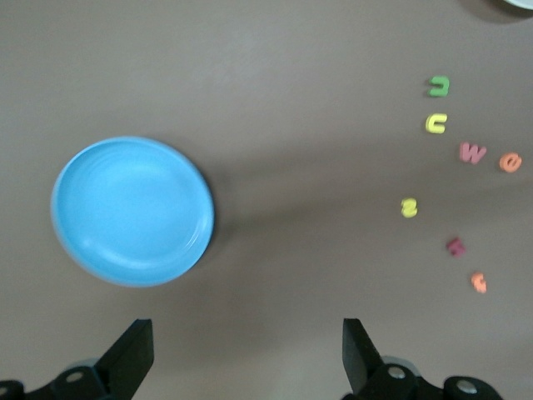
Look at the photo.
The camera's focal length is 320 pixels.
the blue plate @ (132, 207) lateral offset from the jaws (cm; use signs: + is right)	-17.0
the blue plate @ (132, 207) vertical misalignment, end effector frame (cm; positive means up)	3.4
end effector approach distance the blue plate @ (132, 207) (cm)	26.2
